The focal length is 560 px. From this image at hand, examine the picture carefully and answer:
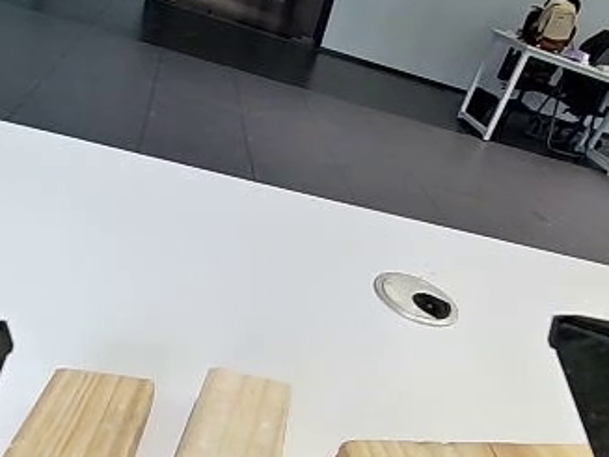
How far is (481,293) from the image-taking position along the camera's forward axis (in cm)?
43.2

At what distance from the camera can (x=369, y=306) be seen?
0.365 meters

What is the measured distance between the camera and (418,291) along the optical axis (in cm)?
40.1

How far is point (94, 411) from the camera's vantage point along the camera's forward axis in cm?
19.8

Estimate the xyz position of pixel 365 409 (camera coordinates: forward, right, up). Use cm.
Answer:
(27.1, 3.1, -9.0)

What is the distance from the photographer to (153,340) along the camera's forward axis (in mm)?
274

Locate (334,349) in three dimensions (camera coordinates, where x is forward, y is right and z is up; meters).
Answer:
(0.310, 0.017, -0.068)

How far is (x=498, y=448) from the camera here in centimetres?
22.4

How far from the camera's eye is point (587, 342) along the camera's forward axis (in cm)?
8.3

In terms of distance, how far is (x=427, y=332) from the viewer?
35.6 cm

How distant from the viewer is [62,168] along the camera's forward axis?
409 mm
